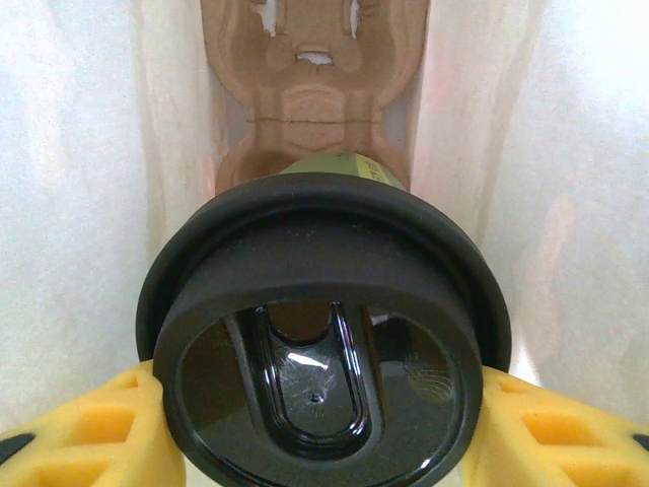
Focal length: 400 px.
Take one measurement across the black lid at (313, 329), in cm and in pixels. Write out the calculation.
Real size ~ 8.5 cm
Edge pixels: (138, 327), (508, 332)
Size in the image = sqrt((508 - 138)**2 + (332 - 327)**2) = 370 px
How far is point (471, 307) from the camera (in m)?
0.088
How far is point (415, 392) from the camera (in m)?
0.079
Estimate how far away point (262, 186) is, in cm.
8.0
